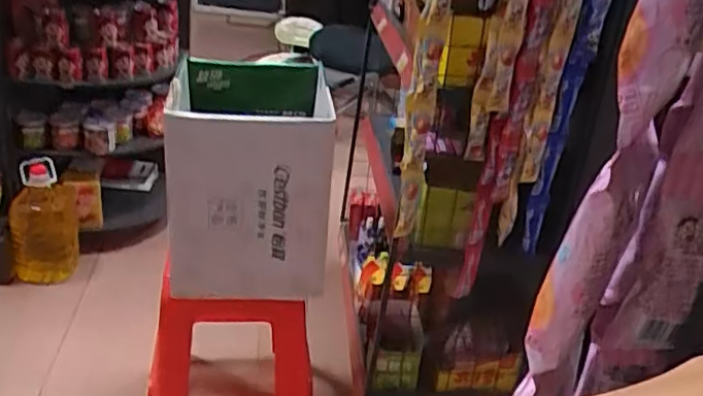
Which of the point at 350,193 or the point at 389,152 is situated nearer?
the point at 389,152

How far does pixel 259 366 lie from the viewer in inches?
60.26

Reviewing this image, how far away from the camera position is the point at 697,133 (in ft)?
1.130

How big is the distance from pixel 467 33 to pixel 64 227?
3.615 ft

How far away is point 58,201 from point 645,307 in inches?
58.18

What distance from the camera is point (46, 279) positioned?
1622 mm

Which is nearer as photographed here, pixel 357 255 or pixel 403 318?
pixel 403 318

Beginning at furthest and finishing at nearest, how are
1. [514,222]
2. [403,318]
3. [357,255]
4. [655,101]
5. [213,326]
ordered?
[357,255] > [213,326] > [403,318] > [514,222] > [655,101]

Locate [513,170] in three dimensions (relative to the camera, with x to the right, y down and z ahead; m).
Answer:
(0.266, -0.045, 1.070)

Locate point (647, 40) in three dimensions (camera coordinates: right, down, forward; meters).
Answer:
(0.127, -0.067, 0.280)

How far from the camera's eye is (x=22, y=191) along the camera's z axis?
5.105 ft

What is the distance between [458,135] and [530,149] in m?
0.240

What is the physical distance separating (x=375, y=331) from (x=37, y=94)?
0.984m

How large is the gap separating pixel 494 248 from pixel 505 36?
1.276 feet

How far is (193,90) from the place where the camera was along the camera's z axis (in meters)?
1.199

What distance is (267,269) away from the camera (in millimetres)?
1090

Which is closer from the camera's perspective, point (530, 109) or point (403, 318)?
point (530, 109)

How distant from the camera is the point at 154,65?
5.563 ft

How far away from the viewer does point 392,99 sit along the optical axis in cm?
229.8

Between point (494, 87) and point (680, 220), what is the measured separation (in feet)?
2.225

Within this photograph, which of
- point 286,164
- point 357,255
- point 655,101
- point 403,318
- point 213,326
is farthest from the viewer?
point 357,255

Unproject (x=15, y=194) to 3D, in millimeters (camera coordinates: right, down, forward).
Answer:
(-804, -9, 1564)

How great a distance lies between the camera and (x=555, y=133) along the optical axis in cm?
107.8
